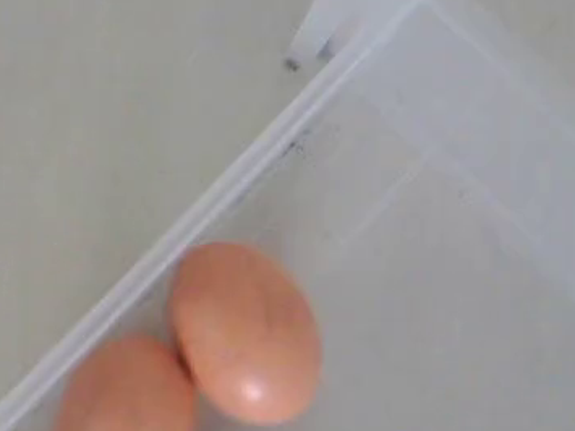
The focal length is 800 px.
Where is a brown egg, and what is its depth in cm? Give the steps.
Location: (243, 323)
Opposite edges: (202, 244), (289, 418)
Size in pixels = sqrt((289 - 202)**2 + (418 - 244)**2) = 195 px
Actual size ~ 5.9 cm
Depth = focal length * actual size / size in pixels = 800 * 5.9 / 195 = 24.2 cm
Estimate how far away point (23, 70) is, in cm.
28.1
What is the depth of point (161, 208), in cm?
27.9
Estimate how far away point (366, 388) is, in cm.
27.7
